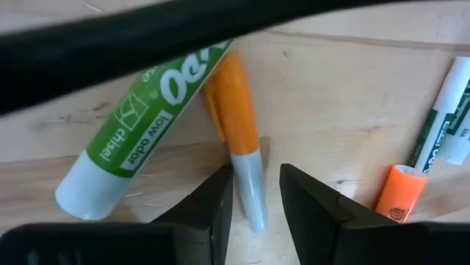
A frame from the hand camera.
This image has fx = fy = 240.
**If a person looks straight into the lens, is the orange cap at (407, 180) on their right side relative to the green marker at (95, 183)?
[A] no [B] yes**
A

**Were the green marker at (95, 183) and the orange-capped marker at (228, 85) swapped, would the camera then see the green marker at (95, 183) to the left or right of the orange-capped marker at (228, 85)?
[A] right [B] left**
A

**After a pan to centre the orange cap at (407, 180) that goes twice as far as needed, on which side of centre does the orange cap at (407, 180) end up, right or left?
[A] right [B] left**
B

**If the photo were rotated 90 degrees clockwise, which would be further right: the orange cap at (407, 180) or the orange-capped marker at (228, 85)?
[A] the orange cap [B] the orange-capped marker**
B

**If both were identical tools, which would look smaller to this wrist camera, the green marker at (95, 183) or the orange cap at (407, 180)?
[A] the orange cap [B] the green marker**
A

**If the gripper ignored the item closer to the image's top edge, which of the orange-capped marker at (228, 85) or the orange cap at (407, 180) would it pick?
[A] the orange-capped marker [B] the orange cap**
B

